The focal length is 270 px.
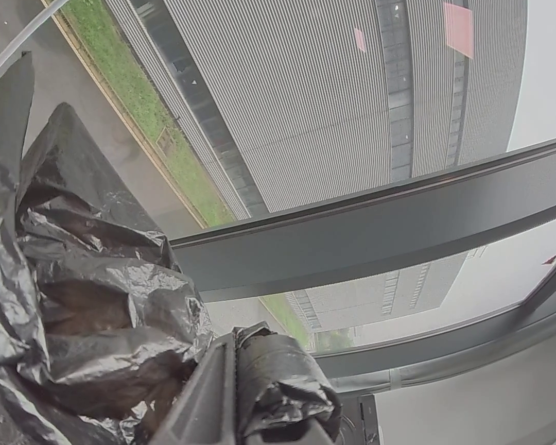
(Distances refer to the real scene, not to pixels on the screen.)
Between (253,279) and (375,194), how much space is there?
1.110ft

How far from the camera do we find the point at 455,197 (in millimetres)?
546

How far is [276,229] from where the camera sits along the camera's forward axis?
0.637 m

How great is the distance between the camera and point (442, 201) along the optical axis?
1.807 feet

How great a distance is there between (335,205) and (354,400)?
1.695 meters

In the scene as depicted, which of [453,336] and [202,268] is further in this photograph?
[453,336]

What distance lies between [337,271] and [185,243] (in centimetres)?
39.9

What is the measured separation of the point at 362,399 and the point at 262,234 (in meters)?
1.692

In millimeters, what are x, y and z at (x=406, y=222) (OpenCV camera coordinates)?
(272, 3, 550)

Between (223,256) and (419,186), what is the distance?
490 millimetres

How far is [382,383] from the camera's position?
183.6 cm

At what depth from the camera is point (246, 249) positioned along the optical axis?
24.64 inches

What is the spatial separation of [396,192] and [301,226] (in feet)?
0.765

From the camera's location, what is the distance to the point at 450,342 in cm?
166.8

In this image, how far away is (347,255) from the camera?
547mm

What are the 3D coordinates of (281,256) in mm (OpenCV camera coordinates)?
(8, 75, 589)

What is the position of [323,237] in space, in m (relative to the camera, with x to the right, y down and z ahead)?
(0.098, 0.033, 0.588)

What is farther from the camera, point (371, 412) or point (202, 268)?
point (371, 412)

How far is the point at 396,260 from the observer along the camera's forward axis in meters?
0.526

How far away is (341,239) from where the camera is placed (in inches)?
22.55
